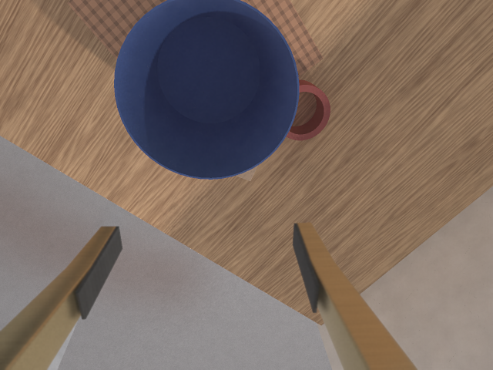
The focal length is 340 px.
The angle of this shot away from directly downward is 28°.
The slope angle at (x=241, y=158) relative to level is 85°.
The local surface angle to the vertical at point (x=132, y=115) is 5°.
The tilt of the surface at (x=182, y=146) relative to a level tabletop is 82°.
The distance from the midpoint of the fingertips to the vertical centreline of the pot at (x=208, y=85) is 2.3cm.
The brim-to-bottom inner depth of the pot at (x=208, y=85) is 17.9cm.
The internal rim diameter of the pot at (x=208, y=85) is 22.8cm.
